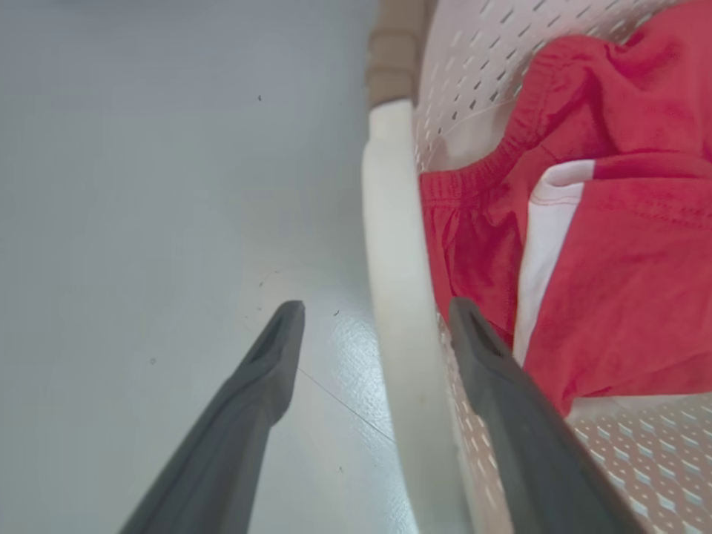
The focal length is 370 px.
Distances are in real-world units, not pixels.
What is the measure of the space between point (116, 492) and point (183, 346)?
5.42 inches

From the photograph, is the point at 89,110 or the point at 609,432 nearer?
the point at 609,432

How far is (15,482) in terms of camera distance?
29.9 centimetres

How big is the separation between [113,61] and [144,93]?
3.1 cm

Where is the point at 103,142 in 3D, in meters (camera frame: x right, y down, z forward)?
(-0.172, -0.085, 0.251)

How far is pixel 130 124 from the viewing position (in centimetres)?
24.7

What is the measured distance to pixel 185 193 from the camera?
0.819 feet

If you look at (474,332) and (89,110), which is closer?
(474,332)

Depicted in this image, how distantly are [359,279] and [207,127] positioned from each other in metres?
0.14

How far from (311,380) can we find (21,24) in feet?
1.05

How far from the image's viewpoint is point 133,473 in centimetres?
28.5

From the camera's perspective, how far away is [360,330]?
0.820ft

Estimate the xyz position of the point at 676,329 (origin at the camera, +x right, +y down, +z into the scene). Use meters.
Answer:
(0.137, 0.027, 0.144)

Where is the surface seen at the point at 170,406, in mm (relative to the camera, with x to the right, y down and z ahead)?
(-135, 102, 274)

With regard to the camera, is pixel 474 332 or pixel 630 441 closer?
pixel 474 332

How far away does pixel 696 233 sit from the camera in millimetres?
134

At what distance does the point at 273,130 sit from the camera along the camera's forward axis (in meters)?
0.24

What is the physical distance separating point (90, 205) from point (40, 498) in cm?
24.6

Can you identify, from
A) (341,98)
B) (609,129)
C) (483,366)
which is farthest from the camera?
(341,98)

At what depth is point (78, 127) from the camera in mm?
252

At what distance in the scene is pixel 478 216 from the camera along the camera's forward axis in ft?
0.61

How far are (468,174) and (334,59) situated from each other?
115 mm

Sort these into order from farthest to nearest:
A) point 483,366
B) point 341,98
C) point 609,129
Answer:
point 341,98
point 609,129
point 483,366
